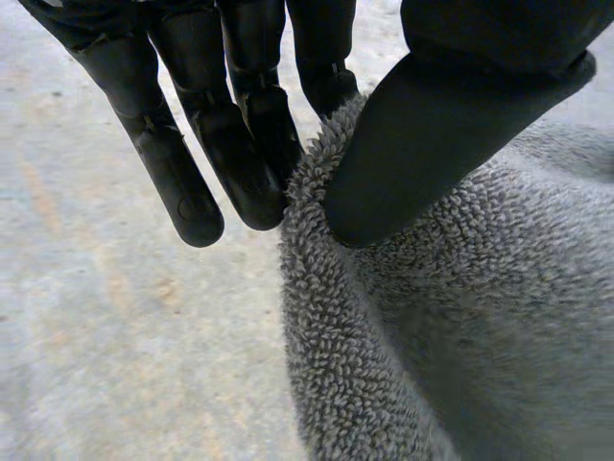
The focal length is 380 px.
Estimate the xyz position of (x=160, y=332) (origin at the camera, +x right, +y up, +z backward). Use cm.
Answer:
(-19.8, -13.3, -50.5)

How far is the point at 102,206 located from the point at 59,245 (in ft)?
0.25

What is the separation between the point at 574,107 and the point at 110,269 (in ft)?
2.70

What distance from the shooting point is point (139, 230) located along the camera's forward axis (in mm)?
528

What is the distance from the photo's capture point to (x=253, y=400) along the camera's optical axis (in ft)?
1.66

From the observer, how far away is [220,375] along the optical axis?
506mm

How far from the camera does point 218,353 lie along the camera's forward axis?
51.1cm

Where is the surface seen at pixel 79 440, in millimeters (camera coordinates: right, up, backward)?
(-286, -258, -466)

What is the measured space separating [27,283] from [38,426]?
0.18m

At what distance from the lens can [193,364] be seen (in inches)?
19.82

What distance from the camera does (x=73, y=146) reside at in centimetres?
53.8

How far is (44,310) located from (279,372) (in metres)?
0.32

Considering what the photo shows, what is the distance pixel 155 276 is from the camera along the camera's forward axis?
0.52 metres

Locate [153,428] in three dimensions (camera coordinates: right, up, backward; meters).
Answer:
(-0.198, -0.251, -0.481)

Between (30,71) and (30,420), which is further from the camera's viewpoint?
(30,71)

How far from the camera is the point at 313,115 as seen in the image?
1.994ft

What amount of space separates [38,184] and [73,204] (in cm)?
5.4

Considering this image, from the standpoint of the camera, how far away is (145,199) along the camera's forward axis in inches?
21.24

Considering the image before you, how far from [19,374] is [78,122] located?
1.146 ft
